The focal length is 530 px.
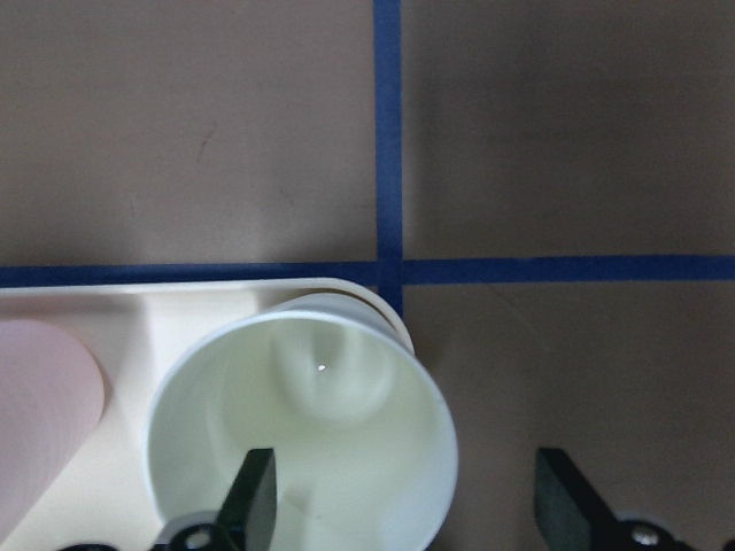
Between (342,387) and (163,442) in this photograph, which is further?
(342,387)

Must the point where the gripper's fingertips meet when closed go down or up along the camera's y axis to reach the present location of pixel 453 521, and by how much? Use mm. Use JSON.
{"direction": "down", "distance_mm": 46}

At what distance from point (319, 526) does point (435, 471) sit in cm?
4.3

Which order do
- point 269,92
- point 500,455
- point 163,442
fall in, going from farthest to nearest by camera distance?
point 500,455 → point 269,92 → point 163,442

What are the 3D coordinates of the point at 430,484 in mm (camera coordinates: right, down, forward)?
(17, 58, 148)

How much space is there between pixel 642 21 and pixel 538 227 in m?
0.08

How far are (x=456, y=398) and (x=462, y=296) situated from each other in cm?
4.2

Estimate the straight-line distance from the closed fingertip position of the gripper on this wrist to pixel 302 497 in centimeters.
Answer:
4.1

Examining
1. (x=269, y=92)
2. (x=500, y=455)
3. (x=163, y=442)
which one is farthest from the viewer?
(x=500, y=455)

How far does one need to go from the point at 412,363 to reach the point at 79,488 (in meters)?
0.17

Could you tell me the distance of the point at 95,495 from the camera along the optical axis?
0.22 meters

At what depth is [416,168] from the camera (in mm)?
203

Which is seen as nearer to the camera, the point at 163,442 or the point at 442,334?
the point at 163,442

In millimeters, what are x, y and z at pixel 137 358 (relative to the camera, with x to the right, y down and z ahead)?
(-94, 33, 214)

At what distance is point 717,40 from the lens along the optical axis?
0.636 feet

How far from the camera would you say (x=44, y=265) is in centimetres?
21.1

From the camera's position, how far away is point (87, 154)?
204 mm

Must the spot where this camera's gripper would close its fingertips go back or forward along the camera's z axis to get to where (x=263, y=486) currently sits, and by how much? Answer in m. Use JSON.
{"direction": "back", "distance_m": 0.026}

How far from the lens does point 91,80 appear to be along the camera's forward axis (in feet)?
0.65

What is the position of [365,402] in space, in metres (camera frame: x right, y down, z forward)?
(-0.002, 0.050, 0.215)

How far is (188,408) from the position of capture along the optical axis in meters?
0.15

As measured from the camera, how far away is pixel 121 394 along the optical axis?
0.709ft

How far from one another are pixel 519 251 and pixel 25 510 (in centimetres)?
18.7

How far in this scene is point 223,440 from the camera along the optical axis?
0.568ft

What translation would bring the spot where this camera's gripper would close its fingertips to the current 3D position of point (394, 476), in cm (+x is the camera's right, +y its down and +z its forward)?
(-0.5, 0.6, 1.0)

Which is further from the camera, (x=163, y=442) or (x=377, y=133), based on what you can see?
(x=377, y=133)

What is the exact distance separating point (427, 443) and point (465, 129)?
11.5 cm
